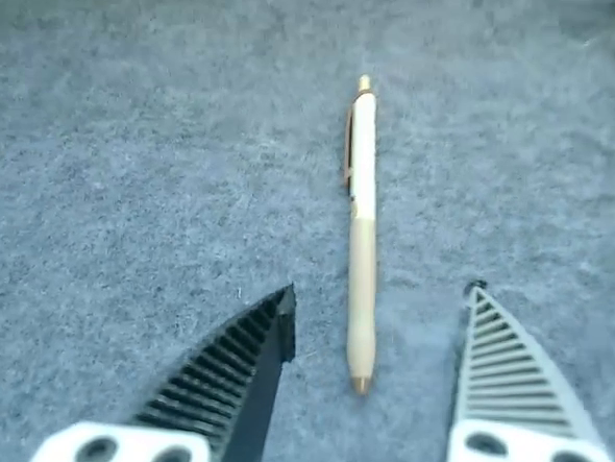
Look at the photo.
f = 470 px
From the camera's viewpoint, is the point at x=521, y=99 closer in than the point at x=255, y=94?
Yep.
Tell me if the cream pen at pixel x=363, y=238 is nearer to the camera than 34 centimetres.
Yep.
The point at x=218, y=54 is how far from the camera? Tell me briefly.
Estimated at 25.7 centimetres.
